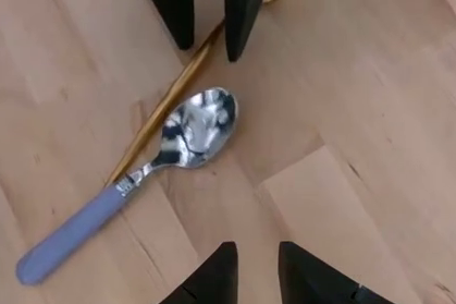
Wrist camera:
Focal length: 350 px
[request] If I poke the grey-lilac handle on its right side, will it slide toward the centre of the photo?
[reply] No
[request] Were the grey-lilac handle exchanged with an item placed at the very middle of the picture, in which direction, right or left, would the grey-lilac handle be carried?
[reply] Right
